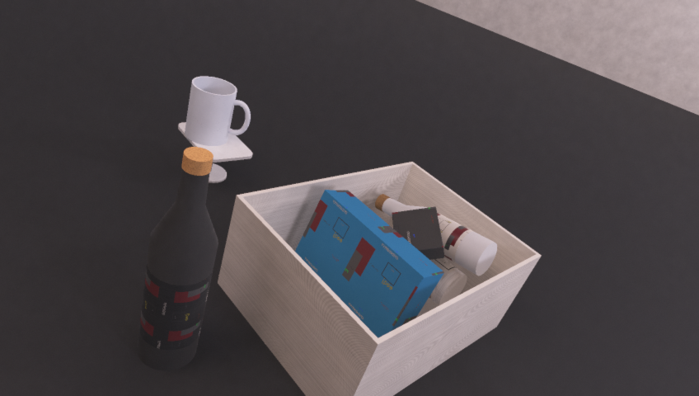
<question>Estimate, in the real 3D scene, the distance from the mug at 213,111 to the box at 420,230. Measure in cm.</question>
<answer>~44.7 centimeters</answer>
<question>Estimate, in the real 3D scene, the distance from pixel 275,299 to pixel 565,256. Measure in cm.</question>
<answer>~81.2 centimeters</answer>
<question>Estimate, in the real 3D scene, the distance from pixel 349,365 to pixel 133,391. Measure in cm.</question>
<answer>~26.3 centimeters</answer>
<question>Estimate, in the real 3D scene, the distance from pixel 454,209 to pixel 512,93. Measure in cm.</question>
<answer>~164.3 centimeters</answer>
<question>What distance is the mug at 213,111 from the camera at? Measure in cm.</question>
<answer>~94.6 centimeters</answer>
